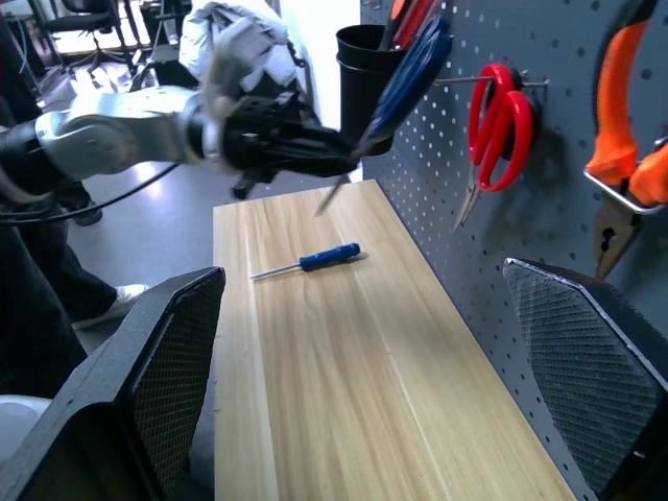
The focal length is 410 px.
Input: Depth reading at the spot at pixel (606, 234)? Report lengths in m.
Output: 0.227 meters.
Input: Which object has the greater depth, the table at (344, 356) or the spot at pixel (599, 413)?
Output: The table at (344, 356).
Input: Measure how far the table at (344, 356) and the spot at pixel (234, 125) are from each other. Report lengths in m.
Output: 0.266 meters.
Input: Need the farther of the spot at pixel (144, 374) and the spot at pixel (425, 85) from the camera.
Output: The spot at pixel (425, 85).
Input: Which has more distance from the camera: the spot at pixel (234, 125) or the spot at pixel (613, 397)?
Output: The spot at pixel (234, 125).
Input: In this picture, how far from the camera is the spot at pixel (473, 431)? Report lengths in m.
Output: 0.375 meters.
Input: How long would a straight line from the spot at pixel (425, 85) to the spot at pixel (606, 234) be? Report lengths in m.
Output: 0.139 meters.
